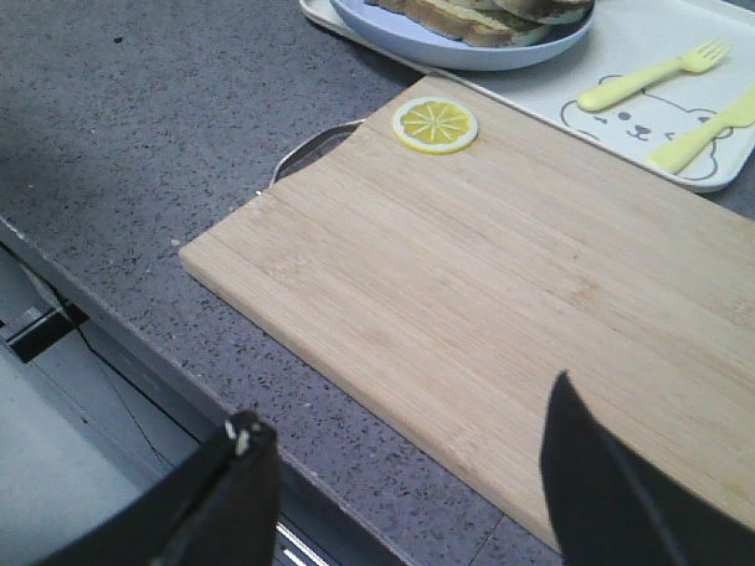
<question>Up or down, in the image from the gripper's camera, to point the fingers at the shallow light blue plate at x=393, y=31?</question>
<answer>up</answer>
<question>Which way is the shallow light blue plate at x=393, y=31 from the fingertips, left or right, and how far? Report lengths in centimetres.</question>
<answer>left by 0.6</answer>
